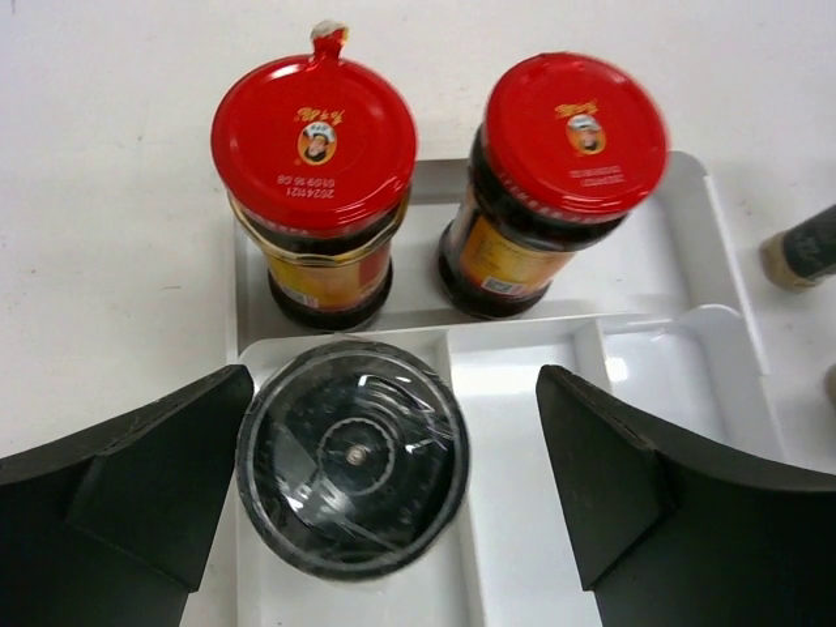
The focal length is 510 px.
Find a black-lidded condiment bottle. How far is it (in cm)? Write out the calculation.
Position in the image: (800, 255)
Endpoints: (794, 227), (820, 281)
Size in pixels = sqrt((820 - 794)^2 + (281 - 227)^2) = 60 px
Actual size: about 3.6 cm
Distance = focal length * actual size / size in pixels = 510 * 3.6 / 60 = 30.6 cm
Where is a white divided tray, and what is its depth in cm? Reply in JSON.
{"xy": [645, 314], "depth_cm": 27.9}
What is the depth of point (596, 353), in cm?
26.6
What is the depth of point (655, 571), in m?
0.08
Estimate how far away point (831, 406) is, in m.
0.30
